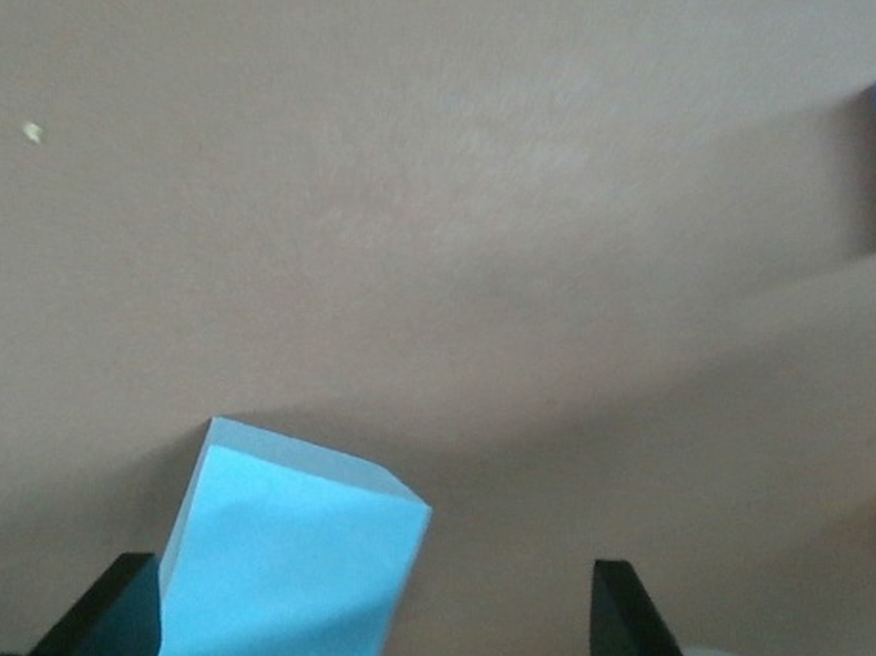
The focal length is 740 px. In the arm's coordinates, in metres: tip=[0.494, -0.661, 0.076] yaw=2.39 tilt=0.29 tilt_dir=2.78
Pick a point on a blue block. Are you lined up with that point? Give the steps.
Blue block: pixel (285, 592)
Spot straight below the gripper: (358, 571)
Offset right in the image ≈ -0.019 m
Offset up in the image ≈ -0.003 m
Image right, in the arm's axes = (cos(yaw), sin(yaw)) = (cos(2.39), sin(2.39)) = (-0.731, 0.683)
Image up, in the arm's axes = (-sin(yaw), cos(yaw)) = (-0.683, -0.731)
Move = offset right · image right + offset up · image up = -0.019 · (-0.731, 0.683) + (-0.003) · (-0.683, -0.731) = (0.016, -0.011) m
Target = tip + move = (0.494, -0.661) + (0.016, -0.011) = (0.510, -0.672) m
Distance to move = √(0.016² + (-0.011)²) = 0.019 m
Lined up (within 0.02 m)? 0.019 < 0.02, so yes
